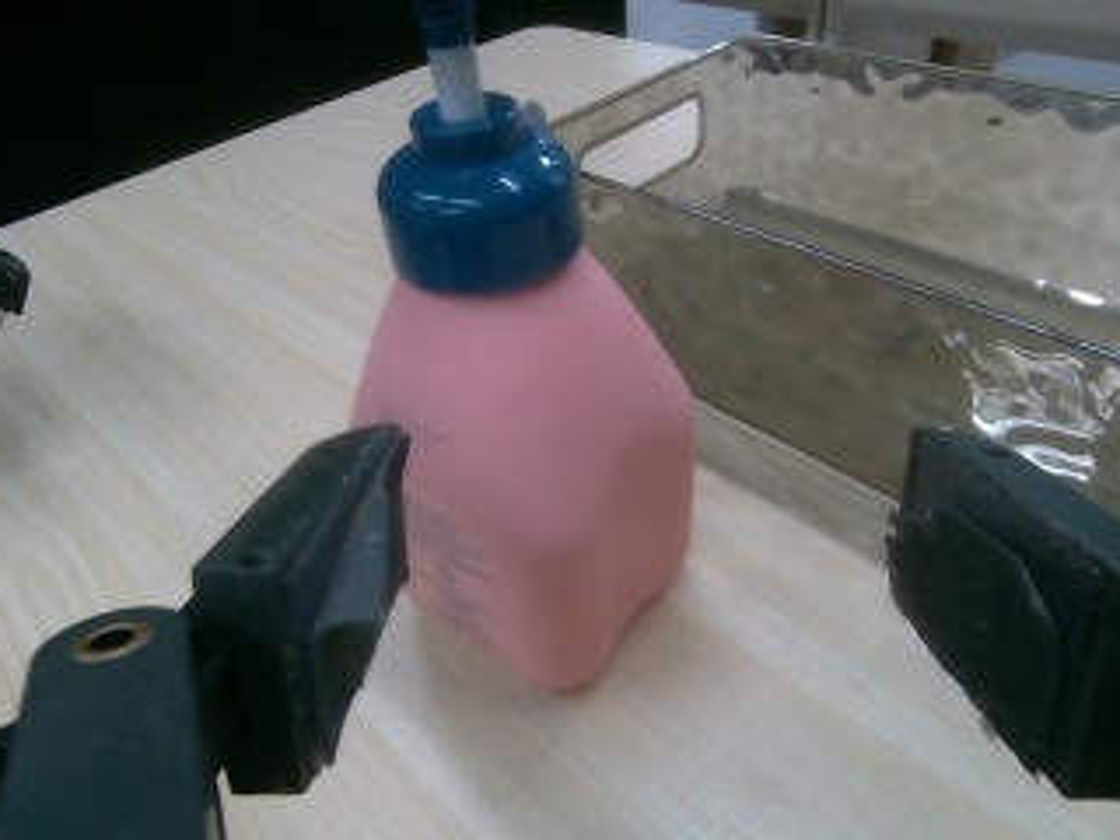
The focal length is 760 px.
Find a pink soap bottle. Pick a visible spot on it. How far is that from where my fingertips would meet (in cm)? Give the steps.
Where the fingertips would meet: pixel (640, 464), depth ≈ 11.2 cm
Pink soap bottle: pixel (526, 379), depth ≈ 14.5 cm
Forward = object depth − fingertip depth = 14.5 − 11.2 = 3.3 cm
Right of the fingertips ≈ -1.9 cm
Down from the fingertips ≈ -1.4 cm
Straight-line distance = √(forward² + right² + down²) = √(3.3² + (-1.9)² + (-1.4)²) = 4.1 cm
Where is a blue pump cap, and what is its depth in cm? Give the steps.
Pixel: (481, 211)
Edge pixels: (383, 206), (571, 183)
Size in pixels = √((571 − 383)² + (206 − 183)²) = 189 px
True size ≈ 3.4 cm
Distance from the camera = focal length × true size / size in pixels = 760 × 3.4 / 189 = 13.7 cm
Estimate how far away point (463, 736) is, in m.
0.20
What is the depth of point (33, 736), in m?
0.05
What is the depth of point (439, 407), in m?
0.15
